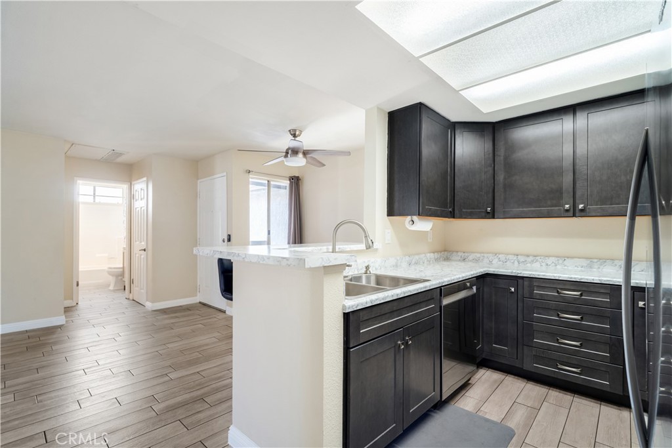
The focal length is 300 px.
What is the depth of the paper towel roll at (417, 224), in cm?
281.2
